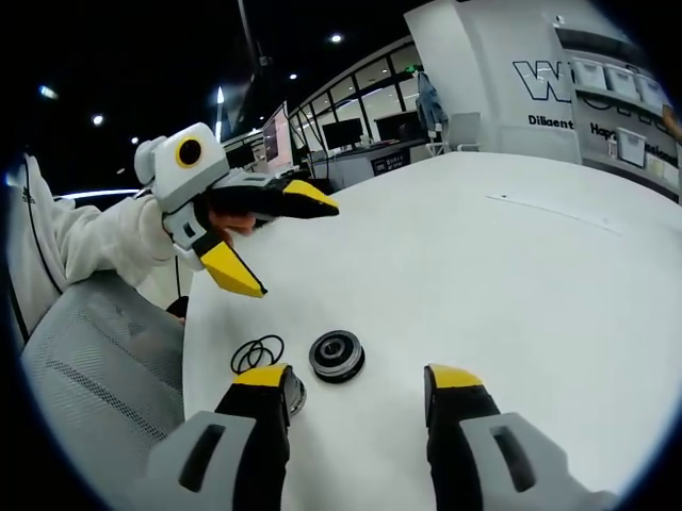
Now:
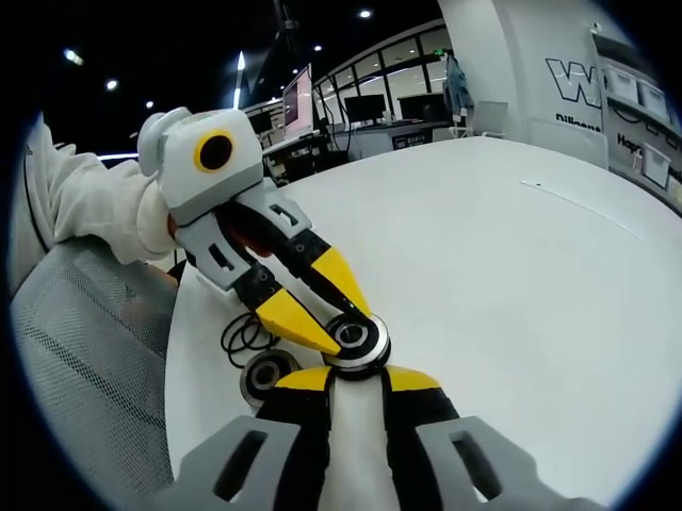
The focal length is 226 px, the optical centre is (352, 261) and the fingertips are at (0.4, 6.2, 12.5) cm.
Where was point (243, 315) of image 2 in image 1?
[249, 342]
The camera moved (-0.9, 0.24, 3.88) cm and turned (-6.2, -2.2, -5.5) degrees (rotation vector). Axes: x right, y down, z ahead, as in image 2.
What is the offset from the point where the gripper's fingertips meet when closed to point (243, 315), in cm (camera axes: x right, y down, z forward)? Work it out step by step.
Match in image 1: (249, 342)
Lens distortion: too large to triangulate
Depth: about 18.5 cm
Right of the camera: about -9.9 cm
Down from the camera: about 5.0 cm
Offset = (right, down, depth) - fingertips = (-9.9, 5.0, 18.5) - (0.4, 6.2, 12.5) = (-10.3, -1.2, 6.0) cm
Between the fingers? no
